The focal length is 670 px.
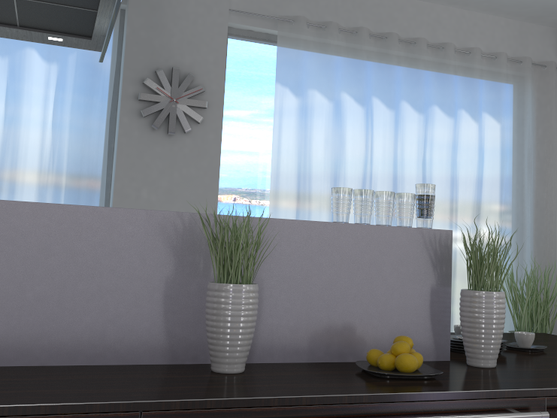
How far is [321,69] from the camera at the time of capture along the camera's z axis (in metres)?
5.42

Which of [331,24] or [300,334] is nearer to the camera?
[300,334]

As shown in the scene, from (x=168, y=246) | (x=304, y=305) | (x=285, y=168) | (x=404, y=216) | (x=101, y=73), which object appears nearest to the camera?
(x=168, y=246)

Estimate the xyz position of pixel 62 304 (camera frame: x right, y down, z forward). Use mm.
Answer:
(-603, 264, 1897)

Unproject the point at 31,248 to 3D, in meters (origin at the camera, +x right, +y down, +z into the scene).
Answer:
(-0.68, 0.11, 1.88)

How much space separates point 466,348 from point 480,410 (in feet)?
1.45

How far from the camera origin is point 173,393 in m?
1.58

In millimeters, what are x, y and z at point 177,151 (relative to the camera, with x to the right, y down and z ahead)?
(-741, -425, 4922)

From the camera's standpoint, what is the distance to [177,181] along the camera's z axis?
4.91 m

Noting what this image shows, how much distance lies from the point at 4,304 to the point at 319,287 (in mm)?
923

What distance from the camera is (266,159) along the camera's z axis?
544 cm

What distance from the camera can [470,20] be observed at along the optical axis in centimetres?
601

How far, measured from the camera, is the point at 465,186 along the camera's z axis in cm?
581

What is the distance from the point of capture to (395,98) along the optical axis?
5.58 metres

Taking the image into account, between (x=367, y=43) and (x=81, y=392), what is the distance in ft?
14.9

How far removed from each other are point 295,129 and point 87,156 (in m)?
1.59

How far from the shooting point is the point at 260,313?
2082mm

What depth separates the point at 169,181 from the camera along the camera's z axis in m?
4.89

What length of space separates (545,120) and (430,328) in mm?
4499

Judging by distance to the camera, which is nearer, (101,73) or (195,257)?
(195,257)

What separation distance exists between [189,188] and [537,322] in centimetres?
298

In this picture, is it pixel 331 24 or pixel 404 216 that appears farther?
pixel 331 24

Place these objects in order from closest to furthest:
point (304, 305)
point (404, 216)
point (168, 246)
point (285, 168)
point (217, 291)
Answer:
point (217, 291), point (168, 246), point (304, 305), point (404, 216), point (285, 168)
